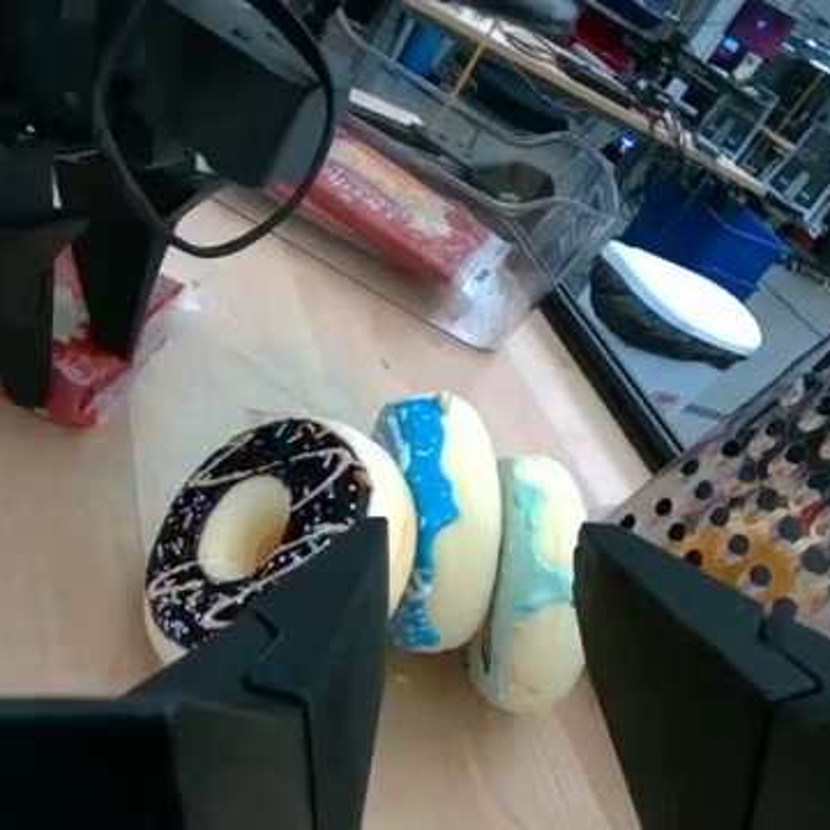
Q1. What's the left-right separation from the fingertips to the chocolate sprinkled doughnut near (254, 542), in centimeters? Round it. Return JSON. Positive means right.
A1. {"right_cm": -5}

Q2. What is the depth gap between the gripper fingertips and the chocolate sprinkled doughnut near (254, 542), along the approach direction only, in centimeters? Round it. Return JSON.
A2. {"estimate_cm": 8}

